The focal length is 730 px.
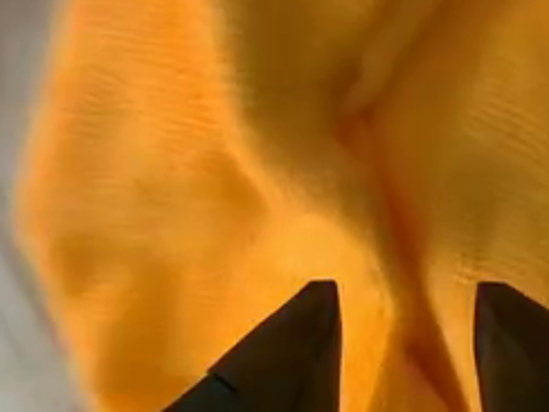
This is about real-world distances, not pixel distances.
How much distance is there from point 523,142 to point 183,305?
0.294ft

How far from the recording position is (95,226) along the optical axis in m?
0.176

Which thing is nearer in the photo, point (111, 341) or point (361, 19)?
point (361, 19)

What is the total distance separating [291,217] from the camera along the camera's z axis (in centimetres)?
14.8

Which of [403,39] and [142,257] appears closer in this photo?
[403,39]

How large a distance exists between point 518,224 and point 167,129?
75 millimetres

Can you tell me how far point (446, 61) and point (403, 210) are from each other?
31 millimetres

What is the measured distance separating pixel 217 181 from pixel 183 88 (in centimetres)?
2.1

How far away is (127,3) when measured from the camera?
15.6cm

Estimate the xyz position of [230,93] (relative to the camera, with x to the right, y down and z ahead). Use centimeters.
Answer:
(-0.8, -2.1, 13.4)

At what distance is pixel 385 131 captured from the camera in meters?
0.144

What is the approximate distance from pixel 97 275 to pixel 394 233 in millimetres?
76

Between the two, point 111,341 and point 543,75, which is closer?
point 543,75

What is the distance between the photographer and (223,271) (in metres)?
0.172

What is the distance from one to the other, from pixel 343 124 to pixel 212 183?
0.114ft

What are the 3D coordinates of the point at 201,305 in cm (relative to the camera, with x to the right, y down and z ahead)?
(-1.7, 2.4, 17.9)

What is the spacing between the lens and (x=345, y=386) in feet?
0.513

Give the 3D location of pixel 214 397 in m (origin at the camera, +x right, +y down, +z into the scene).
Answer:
(-0.005, 0.018, 0.070)

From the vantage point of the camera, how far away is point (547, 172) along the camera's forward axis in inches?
5.43

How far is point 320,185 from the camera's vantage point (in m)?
0.135

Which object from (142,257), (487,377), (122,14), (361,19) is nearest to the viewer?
(487,377)

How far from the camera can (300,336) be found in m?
0.084

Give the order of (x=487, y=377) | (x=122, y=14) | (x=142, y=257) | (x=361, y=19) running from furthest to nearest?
(x=142, y=257) → (x=122, y=14) → (x=361, y=19) → (x=487, y=377)
